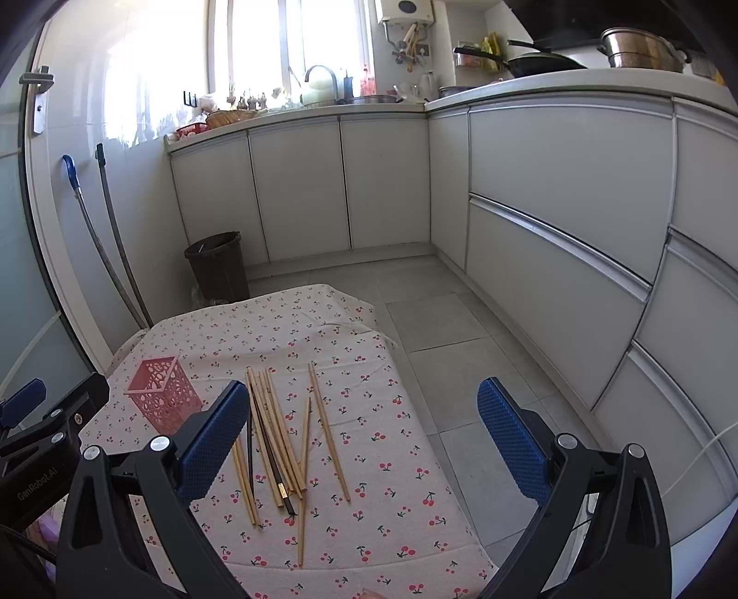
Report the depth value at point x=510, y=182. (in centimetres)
65.5 cm

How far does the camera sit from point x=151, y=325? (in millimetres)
724 mm

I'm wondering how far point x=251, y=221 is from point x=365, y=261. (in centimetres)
58.2 cm

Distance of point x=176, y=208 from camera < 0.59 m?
no

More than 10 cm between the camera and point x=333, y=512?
yes

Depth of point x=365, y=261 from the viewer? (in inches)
54.9 in

